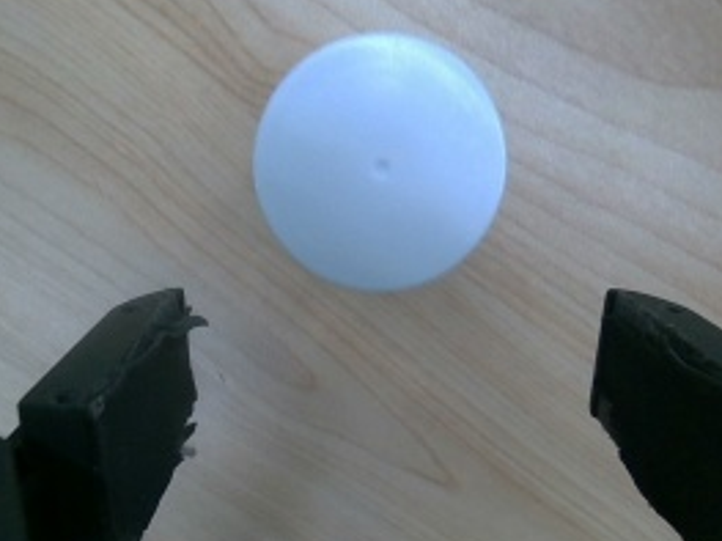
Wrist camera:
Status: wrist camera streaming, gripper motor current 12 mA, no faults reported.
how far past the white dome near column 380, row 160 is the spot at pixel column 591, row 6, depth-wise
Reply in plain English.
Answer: 4.7 centimeters farther.
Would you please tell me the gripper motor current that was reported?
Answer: The reported gripper motor current is 12 mA.
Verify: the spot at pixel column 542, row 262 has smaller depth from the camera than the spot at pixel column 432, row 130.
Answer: no
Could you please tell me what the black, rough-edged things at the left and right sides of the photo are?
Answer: The gripper's fingers
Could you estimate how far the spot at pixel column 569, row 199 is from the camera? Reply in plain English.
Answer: Roughly 15.1 centimeters from the viewpoint.
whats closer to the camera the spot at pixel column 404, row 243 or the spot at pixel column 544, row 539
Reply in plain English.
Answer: Closer: the spot at pixel column 404, row 243
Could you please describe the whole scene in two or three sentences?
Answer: A smooth, round, bluish-white object with a small mark near its centre rests on a light wood-grain surface. Two black gripper fingers reach in from the lower left and right, and the left one has a ragged edge. Nothing is held between the fingers.
